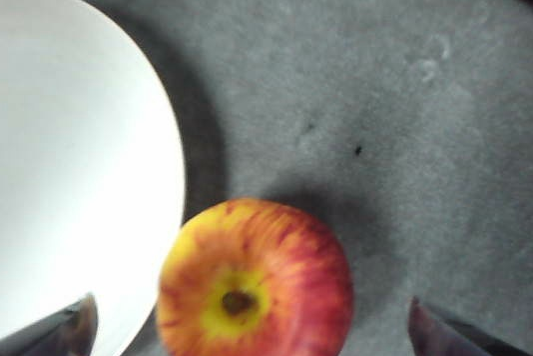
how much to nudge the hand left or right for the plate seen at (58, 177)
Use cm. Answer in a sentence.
The TCP must translate sideways to align with the plate seen at (58, 177), by 9.8 cm to the left.

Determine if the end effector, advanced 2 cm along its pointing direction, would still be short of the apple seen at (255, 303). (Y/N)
N.

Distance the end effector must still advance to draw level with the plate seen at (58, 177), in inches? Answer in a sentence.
Measured along the approach axis, the fingertips are short of the plate seen at (58, 177) by 4.1 in.

